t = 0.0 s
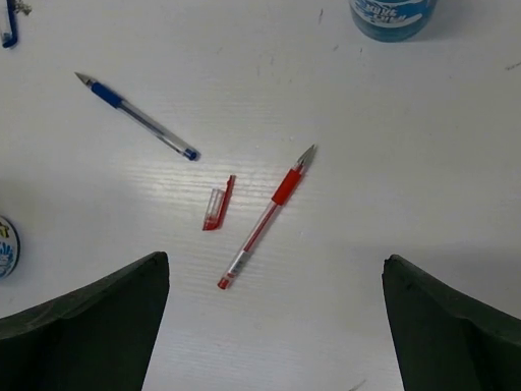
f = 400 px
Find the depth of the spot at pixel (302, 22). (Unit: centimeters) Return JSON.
{"answer_cm": 31.8}
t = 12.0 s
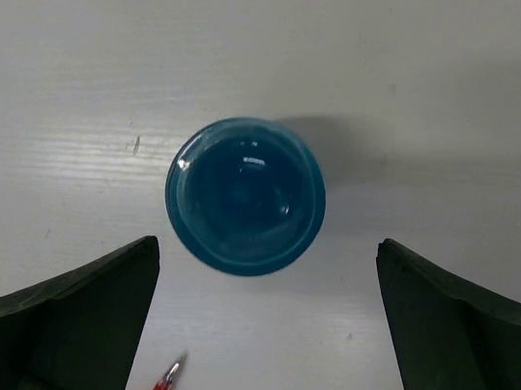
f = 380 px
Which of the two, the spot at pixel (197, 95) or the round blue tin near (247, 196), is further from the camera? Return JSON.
{"answer": "spot at pixel (197, 95)"}
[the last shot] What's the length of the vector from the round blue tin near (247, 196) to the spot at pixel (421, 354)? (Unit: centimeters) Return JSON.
{"answer_cm": 8.3}
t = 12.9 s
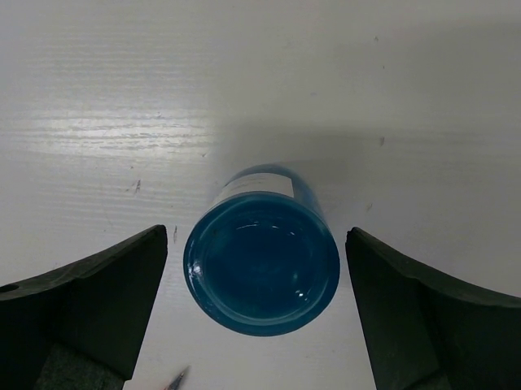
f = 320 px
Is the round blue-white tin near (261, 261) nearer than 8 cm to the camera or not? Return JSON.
{"answer": false}
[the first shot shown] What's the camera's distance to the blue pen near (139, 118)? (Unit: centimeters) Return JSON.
{"answer_cm": 35.1}
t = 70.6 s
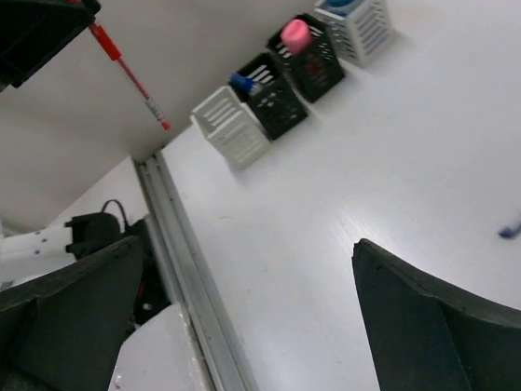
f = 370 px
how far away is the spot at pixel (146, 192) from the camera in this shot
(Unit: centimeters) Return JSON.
{"answer_cm": 75.5}
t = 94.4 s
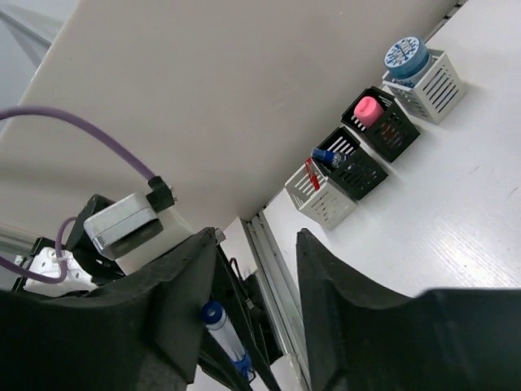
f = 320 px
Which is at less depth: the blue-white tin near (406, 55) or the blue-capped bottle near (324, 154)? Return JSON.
{"answer": "blue-white tin"}
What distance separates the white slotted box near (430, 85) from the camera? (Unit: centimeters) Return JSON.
{"answer_cm": 52.1}
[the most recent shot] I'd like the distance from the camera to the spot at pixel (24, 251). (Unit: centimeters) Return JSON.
{"answer_cm": 70.2}
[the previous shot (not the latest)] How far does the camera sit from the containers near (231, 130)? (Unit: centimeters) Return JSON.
{"answer_cm": 58.0}
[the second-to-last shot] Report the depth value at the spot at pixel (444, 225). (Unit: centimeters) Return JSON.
{"answer_cm": 44.5}
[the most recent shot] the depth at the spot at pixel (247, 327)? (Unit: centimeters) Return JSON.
{"answer_cm": 23.3}
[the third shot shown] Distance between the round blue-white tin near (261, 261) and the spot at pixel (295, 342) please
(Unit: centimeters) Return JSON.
{"answer_cm": 11.7}
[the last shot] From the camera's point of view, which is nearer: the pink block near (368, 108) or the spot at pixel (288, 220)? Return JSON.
{"answer": "pink block near (368, 108)"}
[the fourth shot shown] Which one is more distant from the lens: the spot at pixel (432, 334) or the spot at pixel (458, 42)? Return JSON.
{"answer": "spot at pixel (458, 42)"}
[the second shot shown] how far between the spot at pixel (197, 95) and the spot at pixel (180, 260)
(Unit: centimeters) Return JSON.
{"answer_cm": 9.7}
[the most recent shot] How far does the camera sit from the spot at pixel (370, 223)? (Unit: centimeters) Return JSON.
{"answer_cm": 58.5}
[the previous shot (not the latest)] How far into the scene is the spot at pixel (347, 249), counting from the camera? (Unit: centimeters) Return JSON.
{"answer_cm": 49.1}
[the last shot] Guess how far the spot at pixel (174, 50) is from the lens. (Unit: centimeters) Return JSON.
{"answer_cm": 59.7}
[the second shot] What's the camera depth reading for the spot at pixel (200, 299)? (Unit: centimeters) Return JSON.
{"answer_cm": 23.3}
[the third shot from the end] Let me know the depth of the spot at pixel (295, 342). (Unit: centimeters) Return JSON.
{"answer_cm": 21.8}
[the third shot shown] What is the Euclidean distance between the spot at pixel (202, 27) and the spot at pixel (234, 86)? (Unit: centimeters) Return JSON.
{"answer_cm": 3.5}
